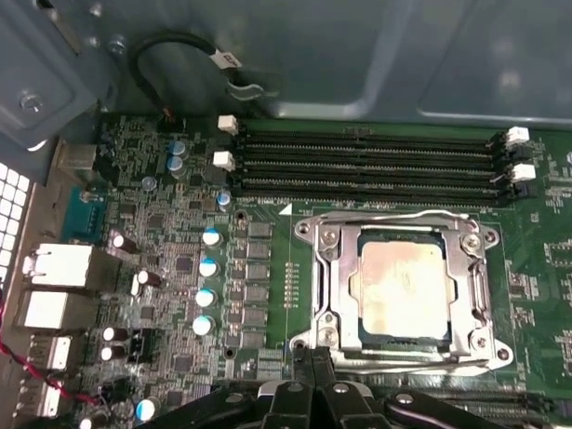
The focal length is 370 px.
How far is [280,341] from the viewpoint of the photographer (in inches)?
6.70

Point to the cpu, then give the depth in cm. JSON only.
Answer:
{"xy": [401, 285], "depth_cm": 17.0}

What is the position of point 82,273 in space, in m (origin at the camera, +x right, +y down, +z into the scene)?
(-0.084, 0.024, 0.151)

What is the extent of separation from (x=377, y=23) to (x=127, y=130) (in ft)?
0.457

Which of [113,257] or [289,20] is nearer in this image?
[289,20]

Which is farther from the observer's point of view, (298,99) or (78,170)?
(298,99)

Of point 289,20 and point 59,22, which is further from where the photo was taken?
point 289,20

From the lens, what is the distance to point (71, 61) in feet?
0.439

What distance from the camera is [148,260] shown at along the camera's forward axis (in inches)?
7.12

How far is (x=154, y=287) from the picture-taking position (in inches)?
7.01

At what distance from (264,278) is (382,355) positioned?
2.52 inches

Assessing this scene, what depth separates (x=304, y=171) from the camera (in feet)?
0.630

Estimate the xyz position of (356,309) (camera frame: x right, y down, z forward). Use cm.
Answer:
(3.2, 4.3, 16.8)

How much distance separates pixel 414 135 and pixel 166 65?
131mm

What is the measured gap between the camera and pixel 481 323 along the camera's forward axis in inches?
6.64

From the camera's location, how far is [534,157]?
7.82 inches

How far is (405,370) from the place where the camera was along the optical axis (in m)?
0.164

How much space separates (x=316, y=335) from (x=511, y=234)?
0.366ft
